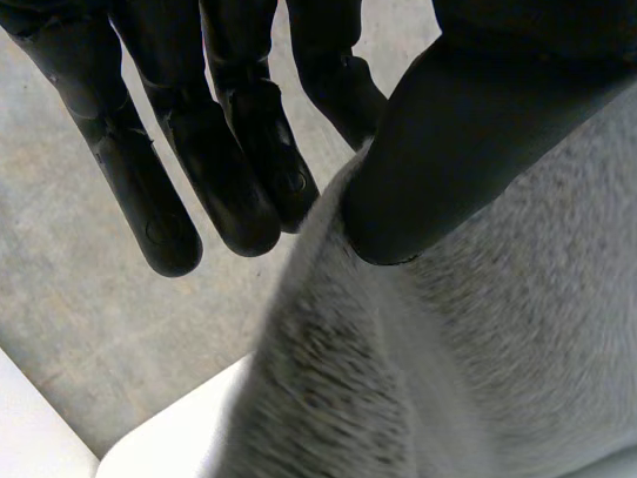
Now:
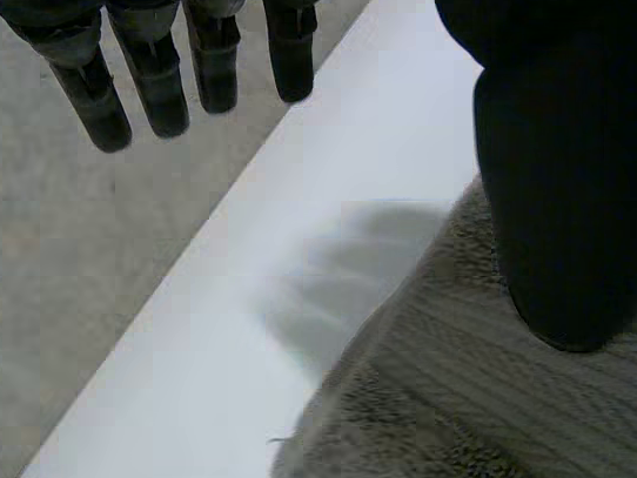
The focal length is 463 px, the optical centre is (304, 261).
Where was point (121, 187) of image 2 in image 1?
[264, 275]
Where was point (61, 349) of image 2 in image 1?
[184, 364]
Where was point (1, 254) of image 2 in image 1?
[178, 292]
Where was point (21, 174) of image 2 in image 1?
[210, 249]
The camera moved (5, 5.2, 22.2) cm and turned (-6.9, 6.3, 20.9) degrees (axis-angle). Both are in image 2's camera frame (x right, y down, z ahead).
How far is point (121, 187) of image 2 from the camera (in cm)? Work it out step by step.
Match in image 1: (264, 275)
Lens distortion: small
Without the rotation = (264, 275) rotated by (6.9, -6.3, -20.9) degrees = (211, 243)
Parallax in x = 211 - 121 = 90 px
Pixels from centre = 211 - 304 = -93 px
Depth = (focal length · move right - pixels from centre · move ahead) / parallax = (463 · 5 - (-93) · 22.2) / 90 = (2315 - (-2064.6)) / 90 = 4379.6 / 90 = 48.7 cm
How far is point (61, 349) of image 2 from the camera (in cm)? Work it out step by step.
Match in image 1: (184, 364)
Lens distortion: small
Without the rotation = (184, 364) rotated by (6.9, -6.3, -20.9) degrees = (168, 355)
Parallax in x = 168 - 61 = 107 px
Pixels from centre = 168 - 304 = -136 px
Depth = (focal length · move right - pixels from centre · move ahead) / parallax = (463 · 5 - (-136) · 22.2) / 107 = (2315 - (-3019.2)) / 107 = 5334.2 / 107 = 49.9 cm
